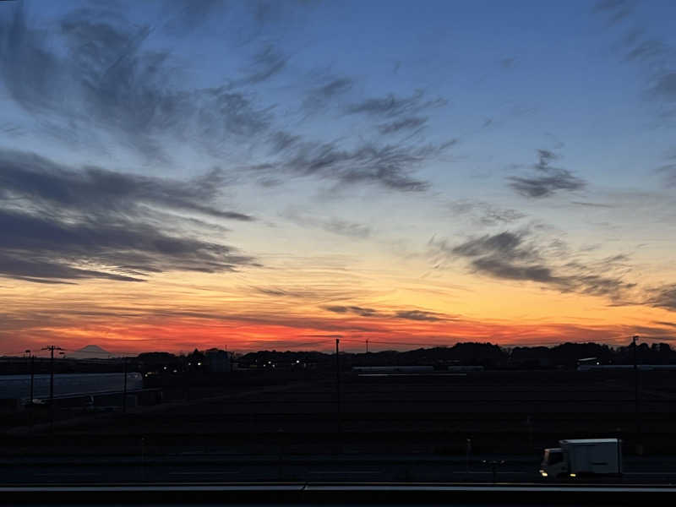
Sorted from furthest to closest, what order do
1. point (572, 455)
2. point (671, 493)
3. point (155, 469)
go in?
point (155, 469) > point (572, 455) > point (671, 493)

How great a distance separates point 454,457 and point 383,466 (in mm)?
7834

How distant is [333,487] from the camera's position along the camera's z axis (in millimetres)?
9391

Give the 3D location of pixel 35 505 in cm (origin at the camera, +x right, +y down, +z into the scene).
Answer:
(-438, 365, 915)

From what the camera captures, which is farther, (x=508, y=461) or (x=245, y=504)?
(x=508, y=461)

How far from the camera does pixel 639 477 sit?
40656mm

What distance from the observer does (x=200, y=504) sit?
29.7 feet

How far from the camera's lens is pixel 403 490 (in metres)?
9.07

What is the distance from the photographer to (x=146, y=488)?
9.30 metres

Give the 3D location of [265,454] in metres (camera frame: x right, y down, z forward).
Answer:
(-6.01, 16.68, 52.62)

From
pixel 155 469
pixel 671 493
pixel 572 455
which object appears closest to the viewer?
pixel 671 493

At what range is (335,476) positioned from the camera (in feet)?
136

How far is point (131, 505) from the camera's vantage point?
9.11m

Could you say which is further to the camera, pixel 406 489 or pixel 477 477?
pixel 477 477

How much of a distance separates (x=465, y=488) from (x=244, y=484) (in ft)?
11.1

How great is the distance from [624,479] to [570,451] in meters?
4.45

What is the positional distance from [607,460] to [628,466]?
370 inches

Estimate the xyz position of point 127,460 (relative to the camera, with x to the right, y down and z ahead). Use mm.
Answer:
(-16487, 16222, 49500)

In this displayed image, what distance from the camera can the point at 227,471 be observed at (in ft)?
146

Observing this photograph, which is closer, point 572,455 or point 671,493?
point 671,493

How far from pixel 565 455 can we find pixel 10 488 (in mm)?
35729

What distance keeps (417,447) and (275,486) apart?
49.5 metres

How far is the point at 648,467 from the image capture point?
4450 cm
